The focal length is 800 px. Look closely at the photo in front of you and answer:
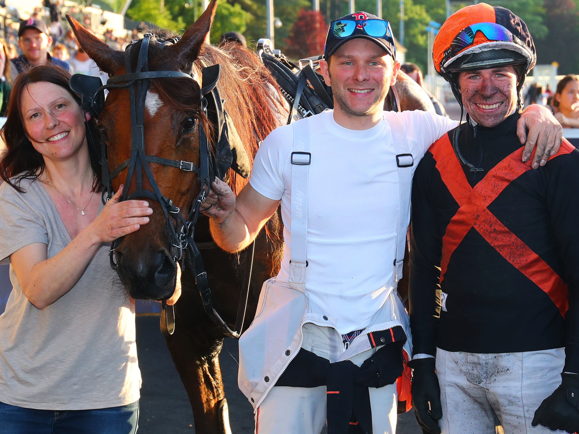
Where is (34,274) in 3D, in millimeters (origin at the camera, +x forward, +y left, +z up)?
(2425, 755, -173)

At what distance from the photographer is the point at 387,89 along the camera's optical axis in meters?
2.71

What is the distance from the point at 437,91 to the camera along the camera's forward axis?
121 ft

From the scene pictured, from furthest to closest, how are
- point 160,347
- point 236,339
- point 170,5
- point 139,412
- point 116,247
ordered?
point 170,5
point 160,347
point 236,339
point 139,412
point 116,247

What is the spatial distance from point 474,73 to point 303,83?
4.86 feet

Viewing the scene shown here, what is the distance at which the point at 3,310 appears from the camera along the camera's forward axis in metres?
6.49

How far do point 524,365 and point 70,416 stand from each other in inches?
56.9

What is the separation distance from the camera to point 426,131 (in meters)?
2.86

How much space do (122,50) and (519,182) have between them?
1.41m

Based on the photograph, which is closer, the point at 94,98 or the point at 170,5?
the point at 94,98

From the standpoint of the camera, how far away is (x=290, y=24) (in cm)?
5753

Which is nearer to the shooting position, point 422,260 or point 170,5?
point 422,260

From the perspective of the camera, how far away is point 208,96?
2.79 metres

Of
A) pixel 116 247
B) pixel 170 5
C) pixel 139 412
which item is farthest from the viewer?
pixel 170 5

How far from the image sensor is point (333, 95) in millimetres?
2698

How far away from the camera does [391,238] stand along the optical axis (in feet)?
8.84

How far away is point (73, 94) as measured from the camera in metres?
2.61

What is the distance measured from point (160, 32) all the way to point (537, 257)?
1.58 metres

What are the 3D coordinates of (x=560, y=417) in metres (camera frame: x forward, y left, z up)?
(2.35, -0.81, -0.60)

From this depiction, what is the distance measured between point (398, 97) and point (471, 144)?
8.40 feet

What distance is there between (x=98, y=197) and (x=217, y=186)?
39cm

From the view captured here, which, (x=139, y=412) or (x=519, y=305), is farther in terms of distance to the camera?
(x=139, y=412)

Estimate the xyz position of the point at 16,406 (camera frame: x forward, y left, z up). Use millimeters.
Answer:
(2505, 839, -583)
